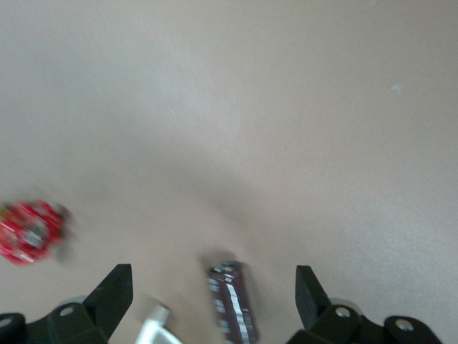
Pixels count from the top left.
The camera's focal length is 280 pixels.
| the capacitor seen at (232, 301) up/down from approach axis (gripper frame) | Down by 4 cm. |
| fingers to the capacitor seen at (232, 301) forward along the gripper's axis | 4 cm. |
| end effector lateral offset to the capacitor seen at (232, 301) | Right by 1 cm. |
